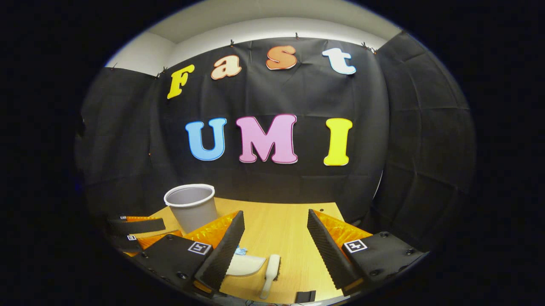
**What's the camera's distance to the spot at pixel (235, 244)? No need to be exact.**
That's 10cm.

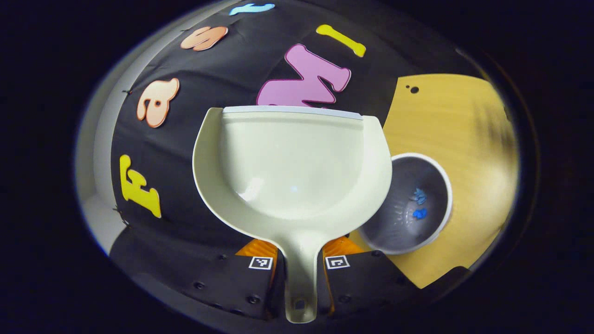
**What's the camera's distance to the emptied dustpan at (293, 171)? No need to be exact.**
That's 14cm.

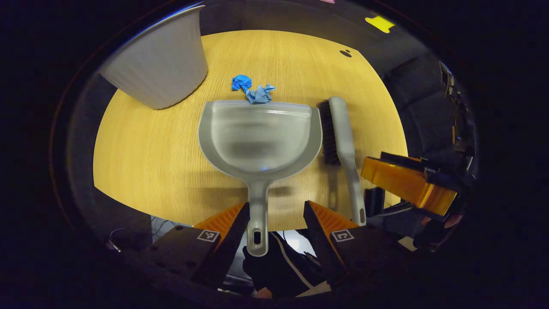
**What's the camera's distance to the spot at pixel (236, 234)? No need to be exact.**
That's 9cm.

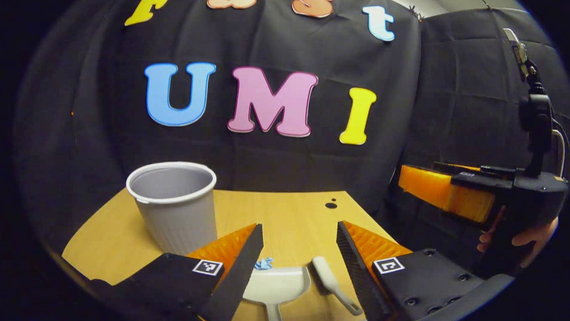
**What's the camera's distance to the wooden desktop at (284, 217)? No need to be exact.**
That's 60cm.

